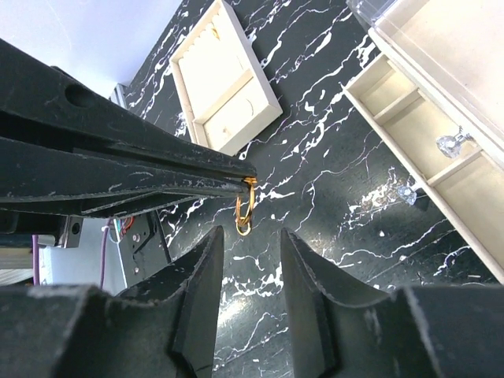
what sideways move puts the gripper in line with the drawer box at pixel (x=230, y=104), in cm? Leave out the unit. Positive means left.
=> +3.2
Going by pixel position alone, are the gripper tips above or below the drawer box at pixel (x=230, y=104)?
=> below
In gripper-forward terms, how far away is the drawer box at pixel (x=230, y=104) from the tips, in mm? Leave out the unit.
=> 296
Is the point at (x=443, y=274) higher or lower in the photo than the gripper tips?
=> lower
